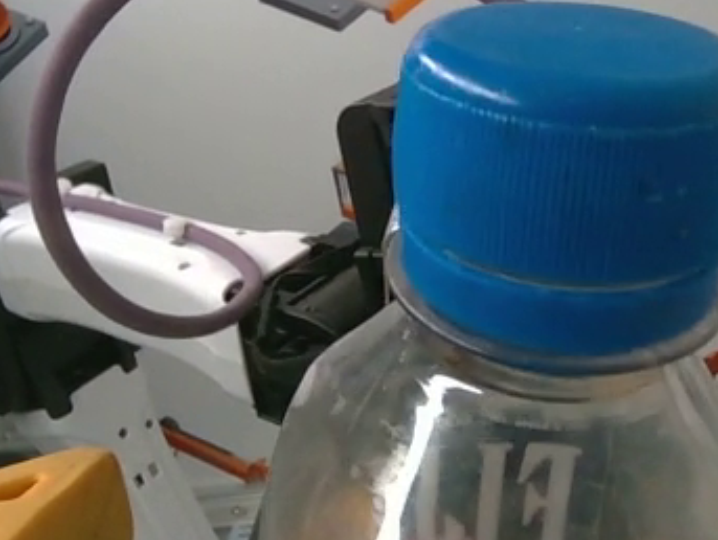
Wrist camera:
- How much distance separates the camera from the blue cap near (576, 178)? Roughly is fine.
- 7 cm
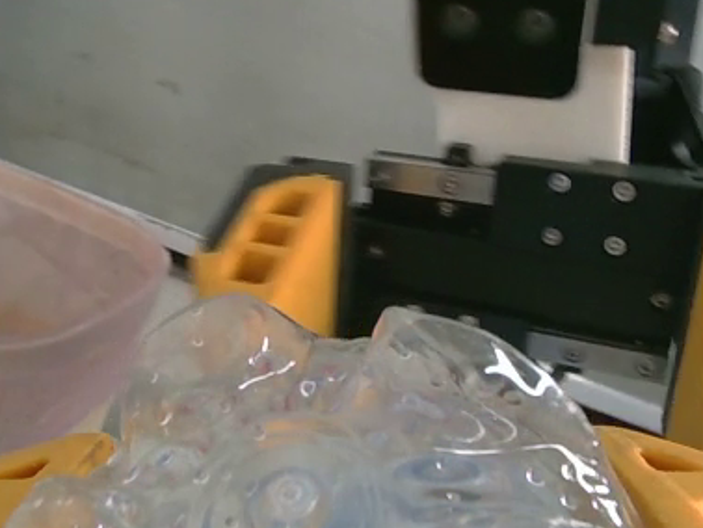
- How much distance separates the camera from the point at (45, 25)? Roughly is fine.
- 79 cm
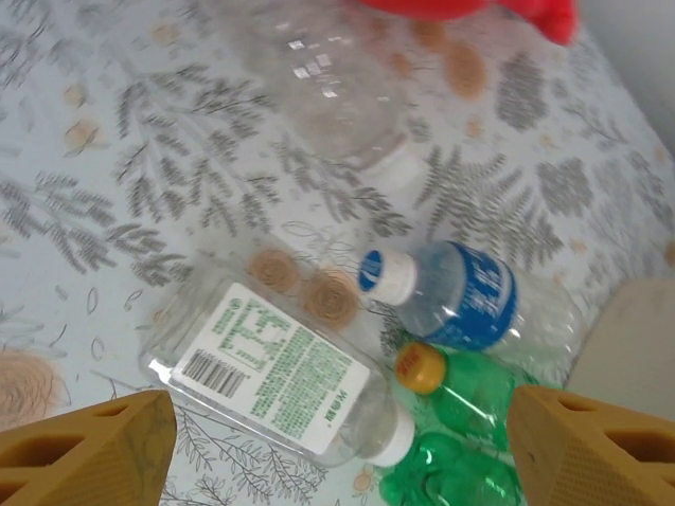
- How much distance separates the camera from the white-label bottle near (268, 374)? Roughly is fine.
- 21 cm
